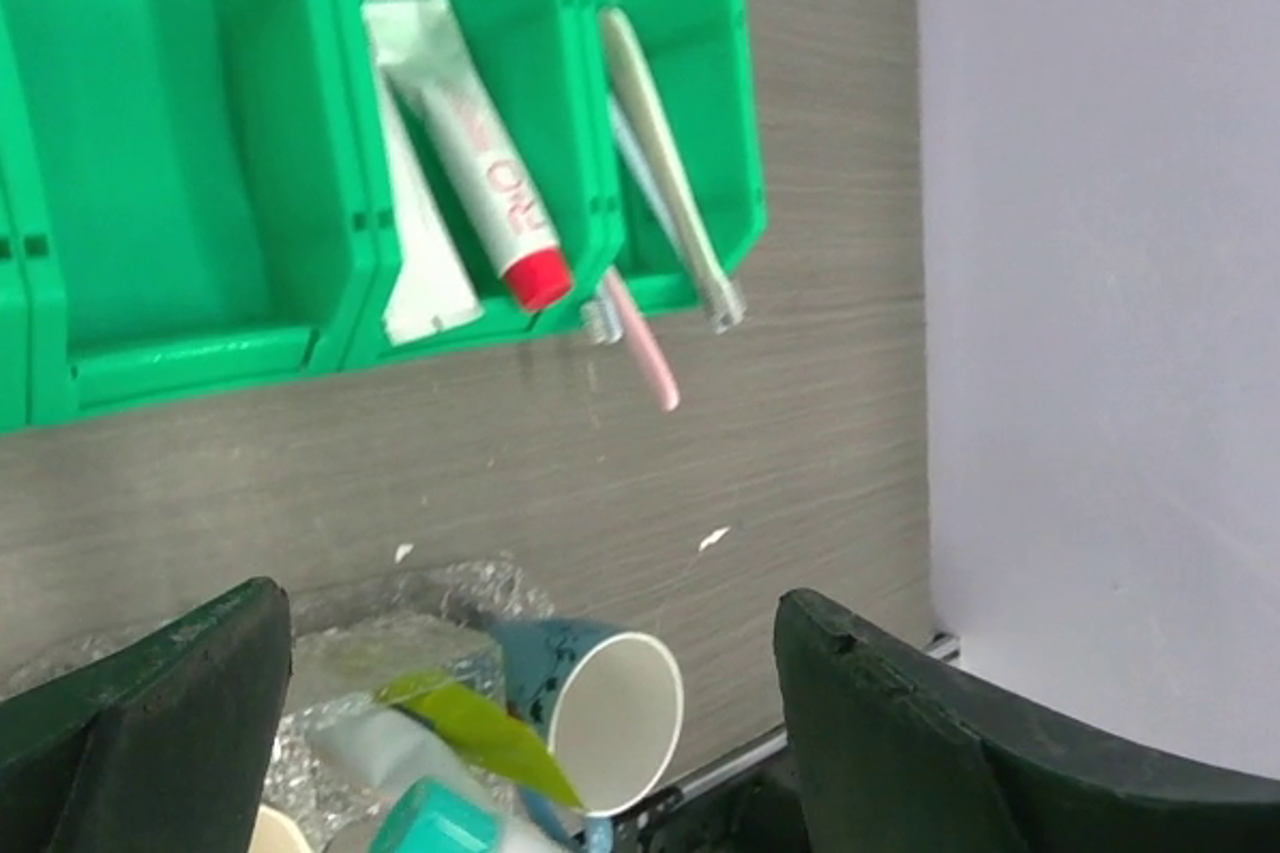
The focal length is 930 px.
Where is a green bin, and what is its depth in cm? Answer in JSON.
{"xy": [174, 82], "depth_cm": 37.2}
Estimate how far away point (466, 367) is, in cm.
47.5
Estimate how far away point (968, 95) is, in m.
0.72
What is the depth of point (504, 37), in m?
0.43
